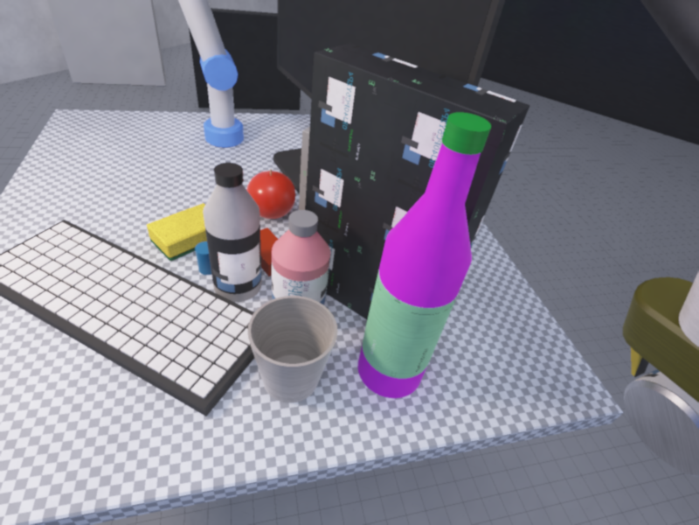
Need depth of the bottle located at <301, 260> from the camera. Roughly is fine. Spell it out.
forty-four centimetres
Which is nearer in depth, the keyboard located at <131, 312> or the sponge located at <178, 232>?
the keyboard
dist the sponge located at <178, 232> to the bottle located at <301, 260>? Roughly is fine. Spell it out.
twenty-three centimetres
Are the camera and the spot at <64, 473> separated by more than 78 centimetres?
no
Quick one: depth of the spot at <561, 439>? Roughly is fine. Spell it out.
one hundred sixteen centimetres
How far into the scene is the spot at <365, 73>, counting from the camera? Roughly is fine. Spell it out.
thirty-seven centimetres
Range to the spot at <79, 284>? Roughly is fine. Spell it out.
fifty-one centimetres
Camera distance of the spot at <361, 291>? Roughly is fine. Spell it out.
fifty-two centimetres
